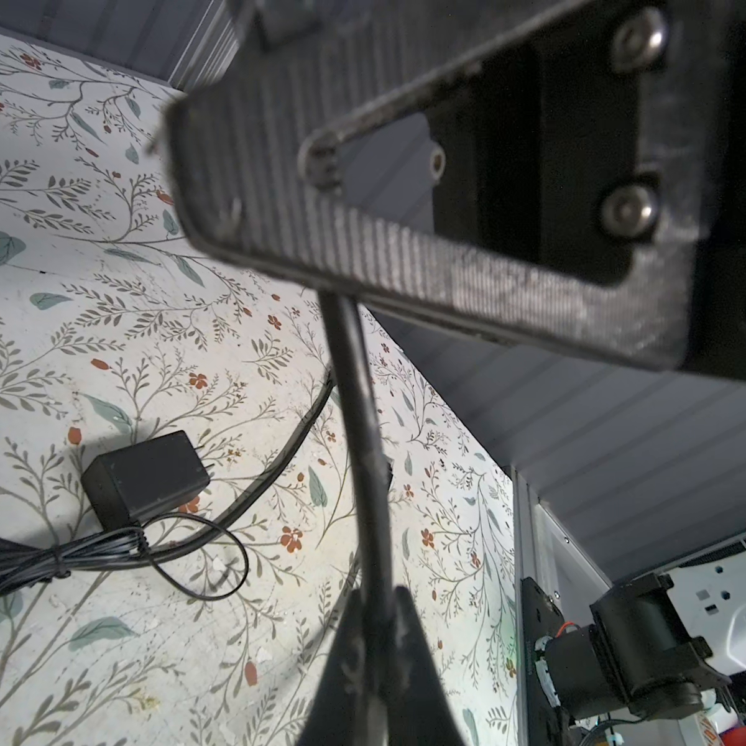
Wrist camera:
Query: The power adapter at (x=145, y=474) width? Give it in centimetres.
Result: Close to 3.7 centimetres.
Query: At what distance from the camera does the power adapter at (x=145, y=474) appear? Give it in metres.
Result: Around 0.214 metres.
